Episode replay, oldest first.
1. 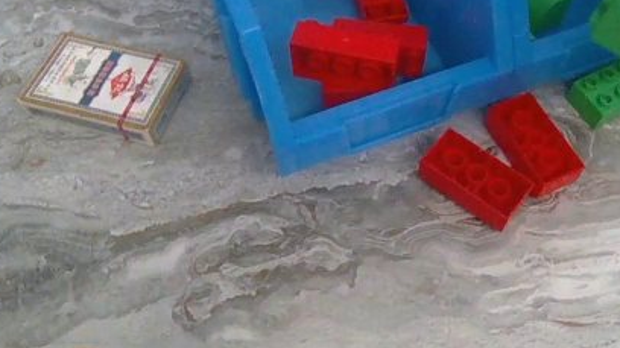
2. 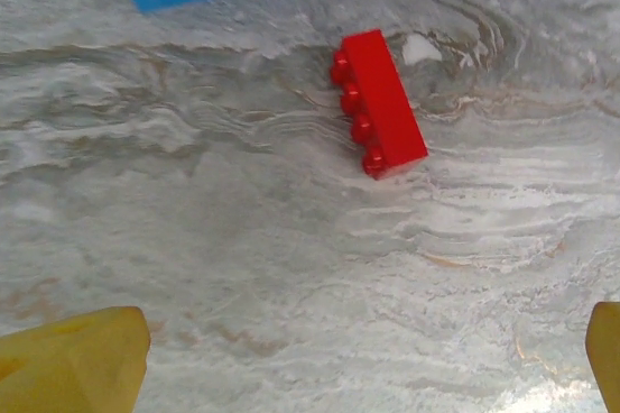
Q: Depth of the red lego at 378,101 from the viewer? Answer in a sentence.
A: From the viewpoint of this photo, the red lego at 378,101 is 196 millimeters away.
